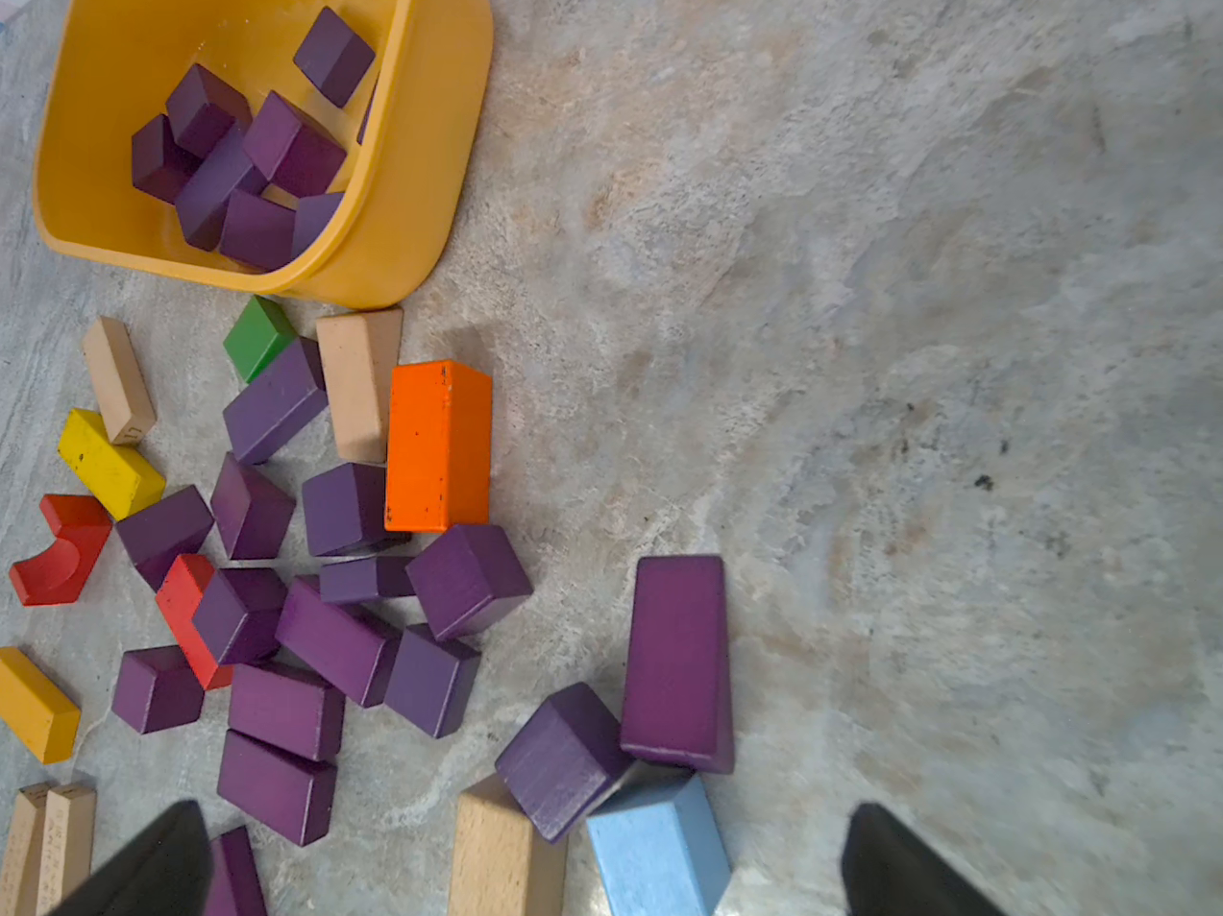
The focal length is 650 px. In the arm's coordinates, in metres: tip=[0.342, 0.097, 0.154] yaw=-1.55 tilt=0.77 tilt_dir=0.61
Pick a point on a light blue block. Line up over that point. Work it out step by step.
Light blue block: at (658, 857)
Spot straight below the gripper: (747, 692)
Offset right in the picture ≈ -0.024 m
Offset up in the picture ≈ -0.045 m
Picture right, in the arm's axes = (cos(yaw), sin(yaw)) = (cos(-1.55), sin(-1.55)) = (0.021, -1.000)
Picture up, in the arm's axes = (-sin(yaw), cos(yaw)) = (1.000, 0.021)
Move = offset right × picture right + offset up × picture up = -0.024 × (0.021, -1.000) + (-0.045) × (1.000, 0.021) = (-0.046, 0.023) m
Target = tip + move = (0.342, 0.097) + (-0.046, 0.023) = (0.296, 0.120) m
Distance to move = √((-0.046)² + 0.023²) = 0.051 m
Lined up before the move (within 0.02 m)? 0.051 ≥ 0.02, so no
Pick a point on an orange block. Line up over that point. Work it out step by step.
Orange block: at (440, 446)
Spot straight below the gripper: (747, 692)
Offset right in the picture ≈ -0.106 m
Offset up in the picture ≈ 0.082 m
Picture right, in the arm's axes = (cos(yaw), sin(yaw)) = (cos(-1.55), sin(-1.55)) = (0.021, -1.000)
Picture up, in the arm's axes = (-sin(yaw), cos(yaw)) = (1.000, 0.021)
Move = offset right × picture right + offset up × picture up = -0.106 × (0.021, -1.000) + 0.082 × (1.000, 0.021) = (0.080, 0.108) m
Target = tip + move = (0.342, 0.097) + (0.080, 0.108) = (0.422, 0.205) m
Distance to move = √(0.080² + 0.108²) = 0.134 m
Lined up before the move (within 0.02 m)? 0.134 ≥ 0.02, so no
